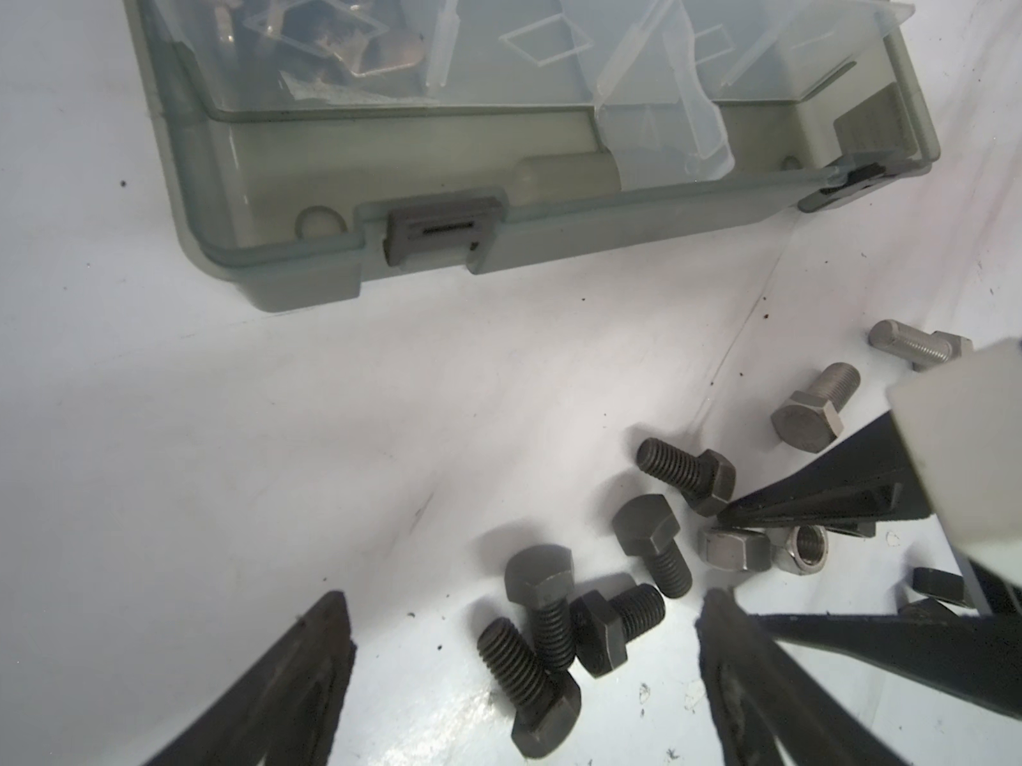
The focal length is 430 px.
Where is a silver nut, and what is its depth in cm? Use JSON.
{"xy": [731, 549], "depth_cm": 16.1}
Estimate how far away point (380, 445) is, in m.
0.141
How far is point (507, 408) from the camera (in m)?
0.158
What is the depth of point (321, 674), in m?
0.081
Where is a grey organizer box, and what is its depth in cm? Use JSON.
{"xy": [317, 203], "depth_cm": 14.3}
